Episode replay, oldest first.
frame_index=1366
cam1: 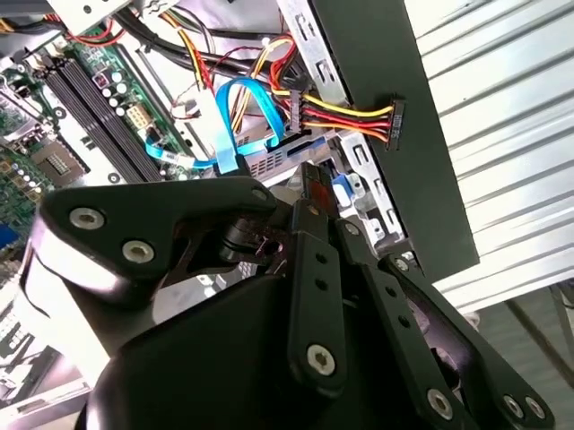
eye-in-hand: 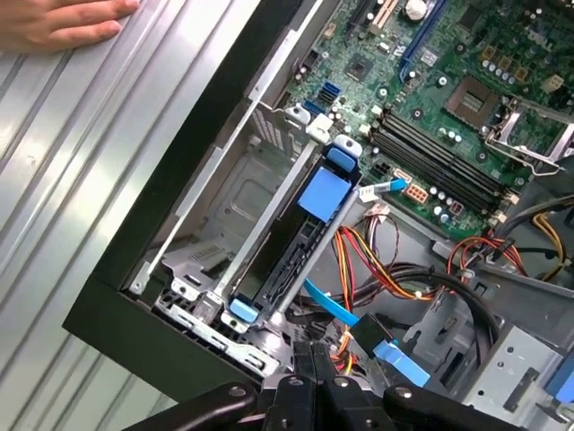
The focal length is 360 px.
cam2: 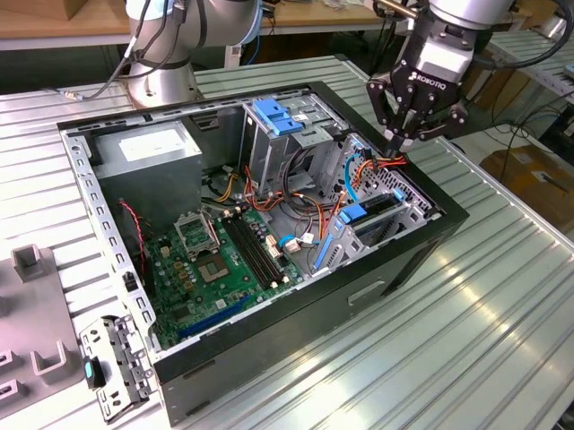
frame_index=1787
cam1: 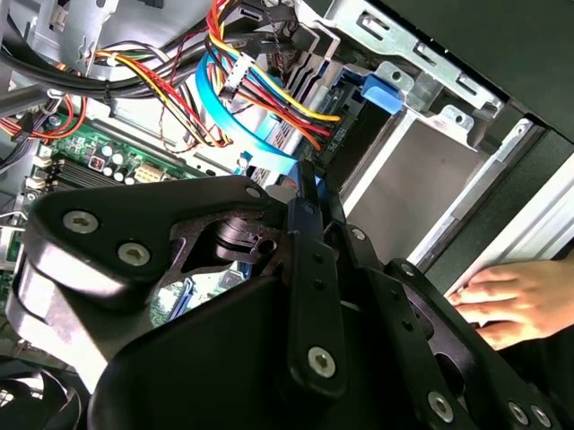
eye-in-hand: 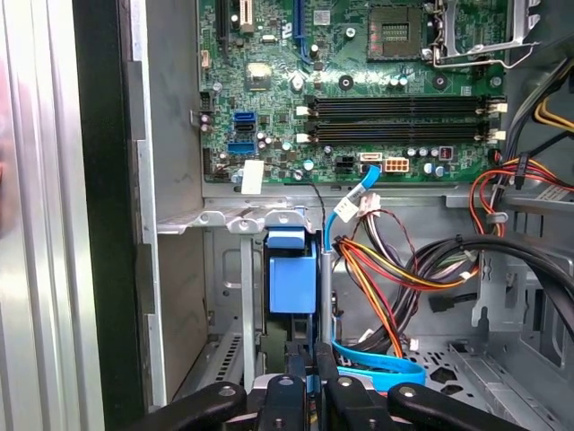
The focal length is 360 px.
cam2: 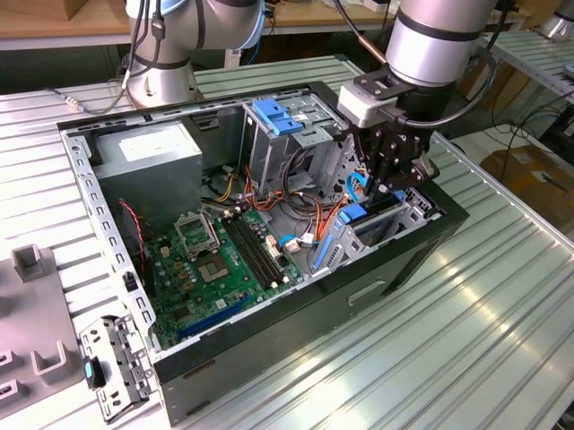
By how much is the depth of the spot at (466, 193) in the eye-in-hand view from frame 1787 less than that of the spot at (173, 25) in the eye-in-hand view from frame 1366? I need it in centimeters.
6.6 cm
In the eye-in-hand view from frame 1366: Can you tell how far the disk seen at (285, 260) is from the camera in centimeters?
21.3 cm
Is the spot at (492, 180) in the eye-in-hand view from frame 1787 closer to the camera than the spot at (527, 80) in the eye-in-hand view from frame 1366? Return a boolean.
true
